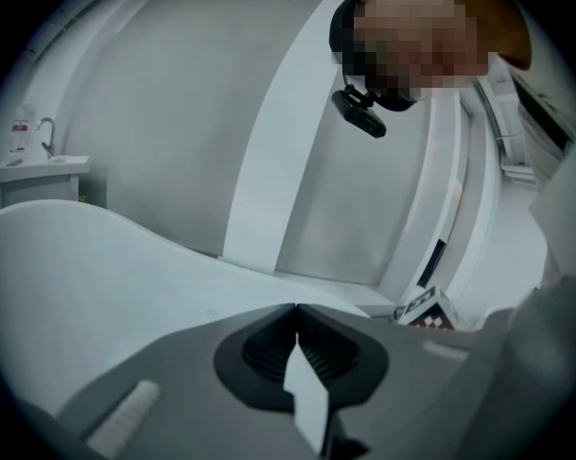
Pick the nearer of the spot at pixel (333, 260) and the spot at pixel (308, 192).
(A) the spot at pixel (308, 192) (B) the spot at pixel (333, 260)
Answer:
(A)
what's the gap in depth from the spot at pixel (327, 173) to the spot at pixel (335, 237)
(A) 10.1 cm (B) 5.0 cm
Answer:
(A)
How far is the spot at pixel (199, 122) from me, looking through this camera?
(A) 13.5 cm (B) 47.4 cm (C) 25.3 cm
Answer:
(B)
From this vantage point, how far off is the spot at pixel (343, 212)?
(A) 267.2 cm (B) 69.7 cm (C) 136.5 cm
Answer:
(B)
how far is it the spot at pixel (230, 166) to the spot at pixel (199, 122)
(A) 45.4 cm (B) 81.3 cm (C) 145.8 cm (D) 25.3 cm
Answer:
(D)
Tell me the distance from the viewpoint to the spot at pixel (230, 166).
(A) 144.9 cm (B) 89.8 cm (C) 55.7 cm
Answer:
(C)
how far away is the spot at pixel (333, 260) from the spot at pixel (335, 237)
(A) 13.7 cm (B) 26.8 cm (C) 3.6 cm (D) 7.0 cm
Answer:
(A)
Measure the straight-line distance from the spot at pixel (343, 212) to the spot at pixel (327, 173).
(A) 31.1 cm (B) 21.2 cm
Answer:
(B)
